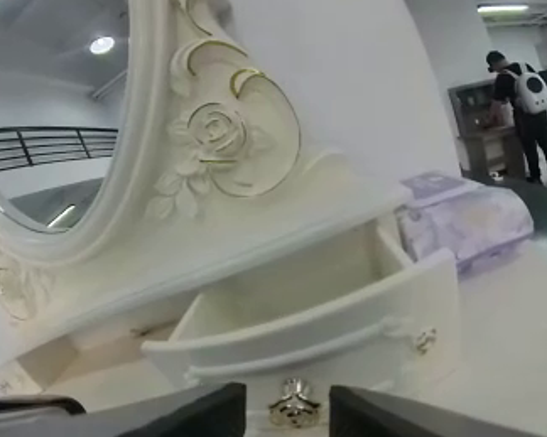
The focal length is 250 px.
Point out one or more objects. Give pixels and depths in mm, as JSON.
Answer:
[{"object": "drawer", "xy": [297, 321], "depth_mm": 99}]

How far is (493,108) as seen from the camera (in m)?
2.31

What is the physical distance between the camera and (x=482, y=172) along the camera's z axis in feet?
8.64

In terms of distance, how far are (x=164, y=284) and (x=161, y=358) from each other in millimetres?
73

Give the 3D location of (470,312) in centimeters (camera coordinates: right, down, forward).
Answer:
(14.3, 6.4, 14.6)

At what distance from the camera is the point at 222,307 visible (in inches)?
7.59

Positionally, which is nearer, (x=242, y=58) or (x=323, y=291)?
(x=323, y=291)

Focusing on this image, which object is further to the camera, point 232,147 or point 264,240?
point 232,147

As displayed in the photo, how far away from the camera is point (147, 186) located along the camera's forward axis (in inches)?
11.70

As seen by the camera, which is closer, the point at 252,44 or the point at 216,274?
the point at 216,274

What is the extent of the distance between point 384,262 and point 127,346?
375mm

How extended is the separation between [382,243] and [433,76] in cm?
27.5

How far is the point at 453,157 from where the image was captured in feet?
1.00

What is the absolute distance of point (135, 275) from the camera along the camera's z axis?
0.33 metres

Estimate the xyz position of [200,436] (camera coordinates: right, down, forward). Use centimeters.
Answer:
(-2.4, 6.7, 6.1)

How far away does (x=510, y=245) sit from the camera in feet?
0.51

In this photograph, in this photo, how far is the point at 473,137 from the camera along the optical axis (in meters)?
2.58

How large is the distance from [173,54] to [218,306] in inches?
10.62
